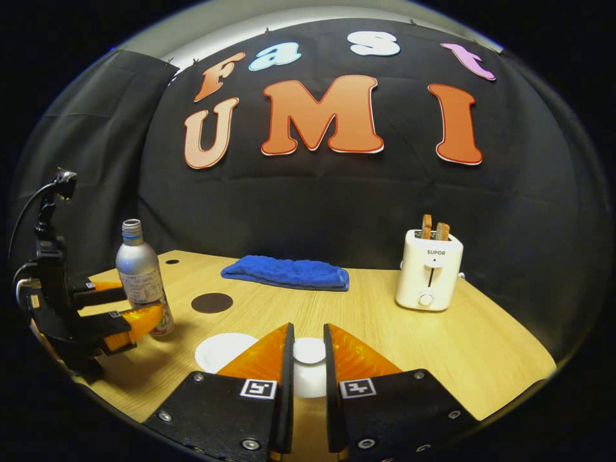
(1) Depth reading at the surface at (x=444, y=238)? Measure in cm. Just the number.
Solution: 36.6
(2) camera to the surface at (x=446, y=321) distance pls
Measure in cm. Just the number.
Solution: 29.9
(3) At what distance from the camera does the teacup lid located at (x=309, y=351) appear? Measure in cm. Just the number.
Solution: 10.9
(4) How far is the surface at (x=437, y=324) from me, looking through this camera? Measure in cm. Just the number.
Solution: 29.7
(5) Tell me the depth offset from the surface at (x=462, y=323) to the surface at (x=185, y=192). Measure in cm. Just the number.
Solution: 47.9
